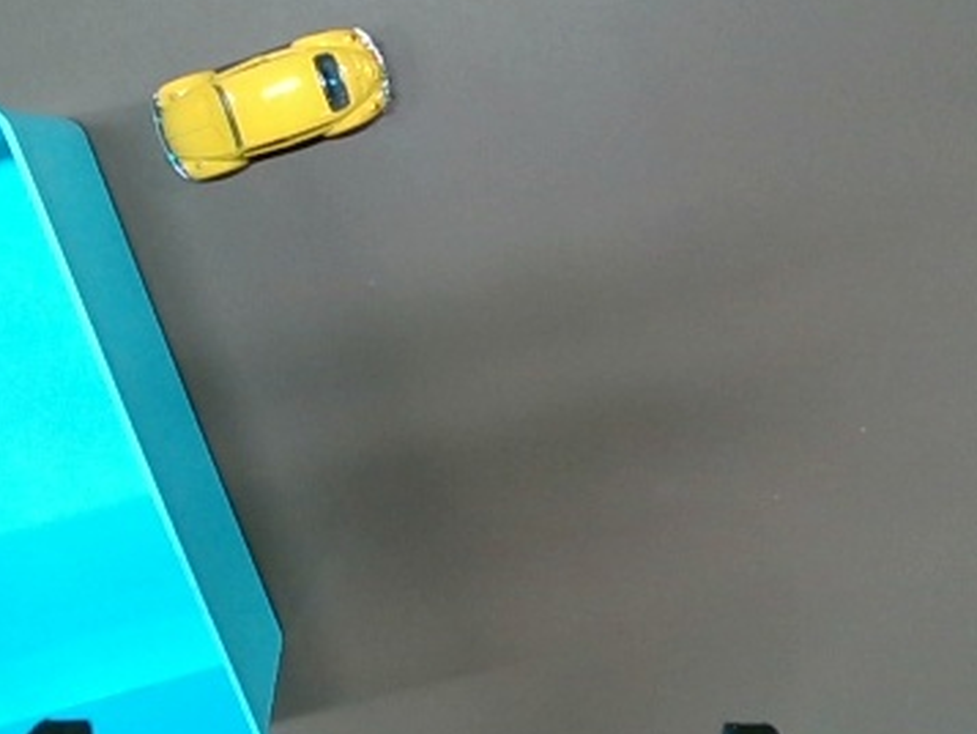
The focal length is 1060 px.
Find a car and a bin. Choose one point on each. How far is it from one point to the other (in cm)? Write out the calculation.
Car: at (269, 105), depth ≈ 47.6 cm
Bin: at (187, 472), depth ≈ 50.3 cm
Gap across the image ≈ 17.4 cm
Depth gap = 50.3 - 47.6 = 2.7 cm
Distance = √(gap across the image² + depth gap²) = √(17.4² + 2.7²) = 17.6 cm
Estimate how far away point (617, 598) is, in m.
0.58
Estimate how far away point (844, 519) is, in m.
0.57
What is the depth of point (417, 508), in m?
0.56
